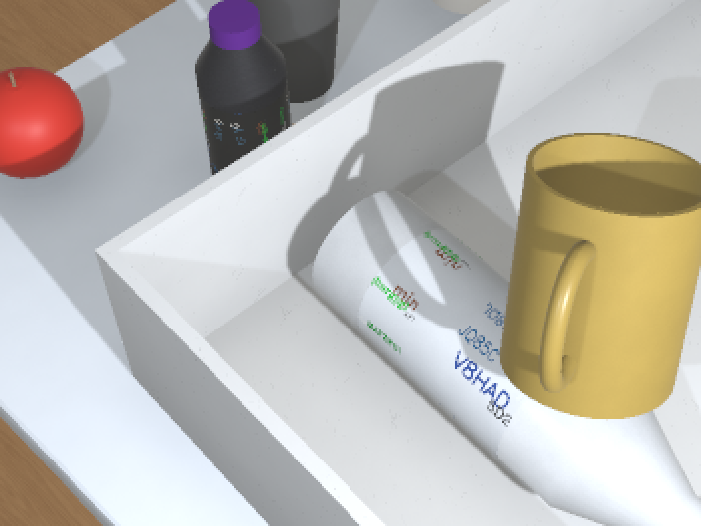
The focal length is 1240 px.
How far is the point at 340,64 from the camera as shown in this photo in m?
0.879

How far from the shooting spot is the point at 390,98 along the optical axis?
0.715 m

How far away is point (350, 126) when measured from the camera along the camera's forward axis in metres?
0.705

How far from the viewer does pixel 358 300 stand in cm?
68.8

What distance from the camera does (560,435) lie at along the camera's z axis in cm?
61.5

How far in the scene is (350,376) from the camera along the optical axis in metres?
0.720

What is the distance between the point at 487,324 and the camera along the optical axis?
0.648 meters

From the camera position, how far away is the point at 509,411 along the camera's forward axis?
2.070 ft

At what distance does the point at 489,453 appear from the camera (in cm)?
68.7
